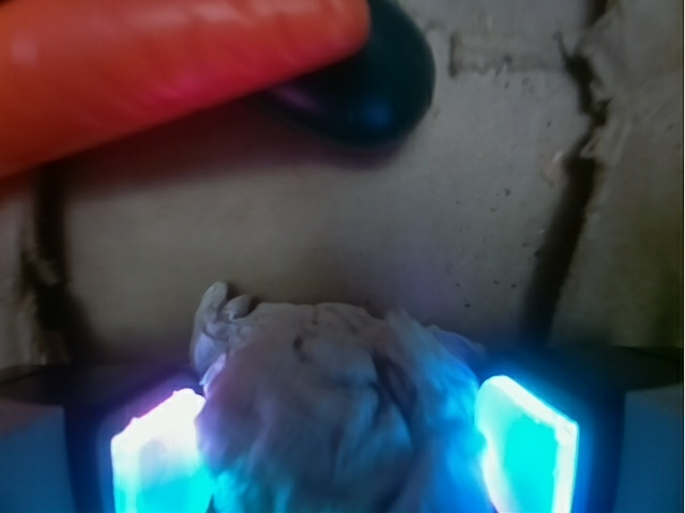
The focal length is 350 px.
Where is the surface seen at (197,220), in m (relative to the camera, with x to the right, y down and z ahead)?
(-0.027, -0.009, 0.075)

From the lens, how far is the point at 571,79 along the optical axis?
2.69 inches

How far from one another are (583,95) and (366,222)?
2.08 inches

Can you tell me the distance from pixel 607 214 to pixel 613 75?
0.028 meters

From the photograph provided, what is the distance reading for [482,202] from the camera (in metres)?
0.073

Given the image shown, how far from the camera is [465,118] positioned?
71 mm

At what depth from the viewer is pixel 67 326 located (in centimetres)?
7.8

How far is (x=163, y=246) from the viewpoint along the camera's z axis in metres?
0.076

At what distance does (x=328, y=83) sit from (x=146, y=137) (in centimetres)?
4.2

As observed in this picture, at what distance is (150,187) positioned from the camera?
0.075 meters

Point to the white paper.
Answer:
[343, 417]

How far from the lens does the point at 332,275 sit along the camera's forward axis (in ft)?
0.249

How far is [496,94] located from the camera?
70 millimetres

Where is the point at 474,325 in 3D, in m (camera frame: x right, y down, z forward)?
(0.033, 0.014, 0.076)
